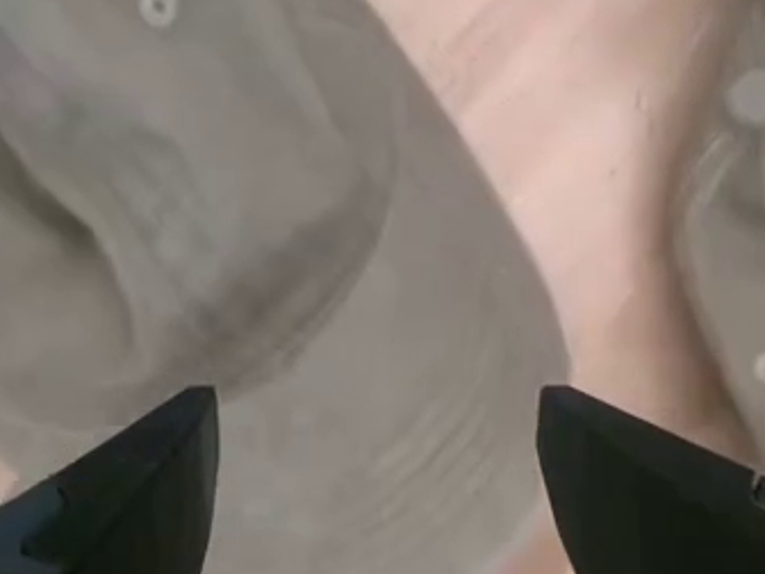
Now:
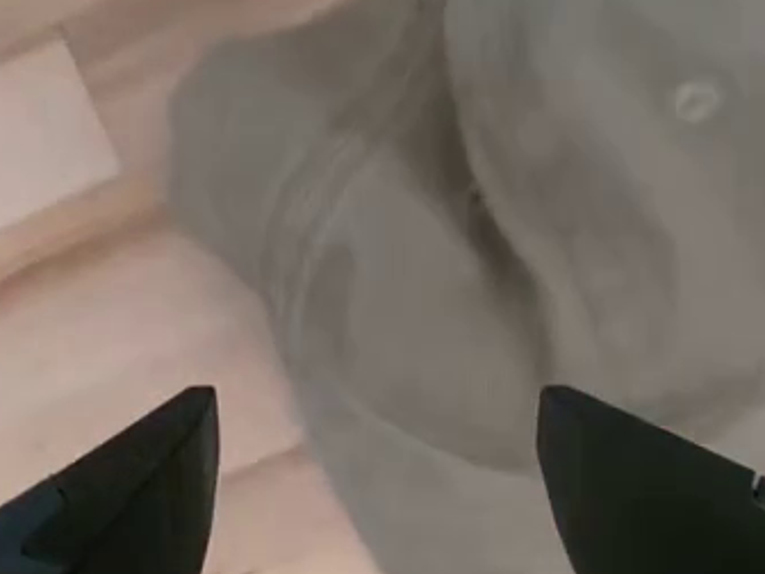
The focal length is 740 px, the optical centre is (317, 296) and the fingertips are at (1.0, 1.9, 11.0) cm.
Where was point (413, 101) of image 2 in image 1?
out of view
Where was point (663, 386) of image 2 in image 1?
[227, 278]
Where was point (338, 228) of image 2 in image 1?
out of view
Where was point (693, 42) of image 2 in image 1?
out of view
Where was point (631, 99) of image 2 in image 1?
[105, 23]
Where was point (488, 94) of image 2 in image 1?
out of view
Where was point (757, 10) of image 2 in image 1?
out of view
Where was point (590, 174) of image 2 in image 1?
[96, 110]
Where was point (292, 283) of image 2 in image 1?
out of view
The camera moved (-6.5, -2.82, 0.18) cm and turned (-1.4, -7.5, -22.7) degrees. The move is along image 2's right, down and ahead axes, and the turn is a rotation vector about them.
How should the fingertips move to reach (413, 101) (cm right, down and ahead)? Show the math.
Same point in image 1: out of view, so can't triangulate
Depth by eye ~ 19.4 cm
Right of the camera = (x - centre x) * depth / focal length = (413 - 317) * 19.4 / 740 = 2.5 cm
Down from the camera = (y - centre y) * depth / focal length = (101 - 296) * 19.4 / 740 = -5.1 cm
From the fingertips = (right, down, depth) - fingertips = (2.5, -5.1, 19.4) - (1.0, 1.9, 11.0) = (1.5, -7.0, 8.4) cm
Would closing now pinch that exact spot? no
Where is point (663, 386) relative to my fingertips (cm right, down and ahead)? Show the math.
Same point in image 1: (227, 278)
Lens distortion: small
With the camera's turn undone = (227, 278) rotated by (1.4, 7.5, 22.7) degrees = (339, 246)
Shift in x = 339 - 663 = -324 px
Pixels from centre = 339 - 317 = 22 px
Depth = (focal length * move right - pixels from centre * move ahead) / shift = (740 * (-6.5) - 22 * 0.18) / (-324) = (-4810 - 3.96) / (-324) = -4813.96 / (-324) = 14.9 cm
Right of the camera = (x - centre x) * depth / focal length = (663 - 317) * 14.9 / 740 = 7.0 cm
Down from the camera = (y - centre y) * depth / focal length = (386 - 296) * 14.9 / 740 = 1.8 cm
From the fingertips = (right, down, depth) - fingertips = (7.0, 1.8, 14.9) - (1.0, 1.9, 11.0) = (6.0, -0.1, 3.9) cm
Would closing now pinch that exact spot? no
